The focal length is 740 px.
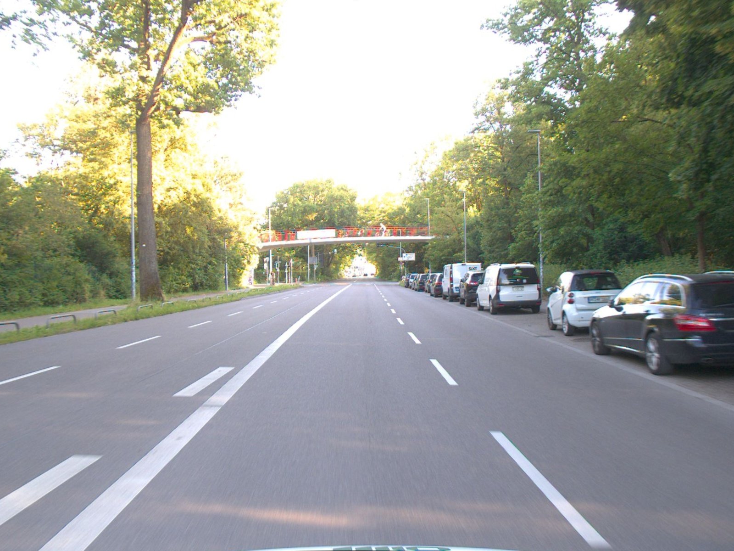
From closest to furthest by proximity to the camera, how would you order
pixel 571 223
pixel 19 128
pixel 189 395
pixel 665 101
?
pixel 189 395 → pixel 665 101 → pixel 571 223 → pixel 19 128

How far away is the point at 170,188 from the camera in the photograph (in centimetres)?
4636

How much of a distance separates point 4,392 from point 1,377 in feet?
5.33

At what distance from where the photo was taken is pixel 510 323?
22.2 metres

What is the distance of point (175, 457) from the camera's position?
608 cm

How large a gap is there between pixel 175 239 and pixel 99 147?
7984 millimetres

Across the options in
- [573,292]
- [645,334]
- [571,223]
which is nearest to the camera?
[645,334]

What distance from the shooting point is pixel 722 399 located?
9279 mm

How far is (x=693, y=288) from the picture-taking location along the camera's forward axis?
11164 millimetres

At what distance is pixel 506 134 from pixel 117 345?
129 feet

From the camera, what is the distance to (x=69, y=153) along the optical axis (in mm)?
49652

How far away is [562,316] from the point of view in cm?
1892

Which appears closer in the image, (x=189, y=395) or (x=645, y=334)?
(x=189, y=395)

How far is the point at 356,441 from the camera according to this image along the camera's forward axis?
6.75 meters

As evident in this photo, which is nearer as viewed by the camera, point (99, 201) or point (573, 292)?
point (573, 292)

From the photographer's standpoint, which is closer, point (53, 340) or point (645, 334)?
point (645, 334)

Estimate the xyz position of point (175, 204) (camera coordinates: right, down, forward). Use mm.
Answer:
(-11790, -4186, 45248)

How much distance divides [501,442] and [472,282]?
1079 inches

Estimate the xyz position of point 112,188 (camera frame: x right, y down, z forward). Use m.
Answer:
(-14.19, -4.64, 41.06)

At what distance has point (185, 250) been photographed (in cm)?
4864

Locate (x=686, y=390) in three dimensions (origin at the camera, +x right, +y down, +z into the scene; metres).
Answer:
(4.25, 1.45, 9.95)

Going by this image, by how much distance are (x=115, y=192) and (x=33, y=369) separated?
3247 centimetres

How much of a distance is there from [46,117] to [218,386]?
4049 cm
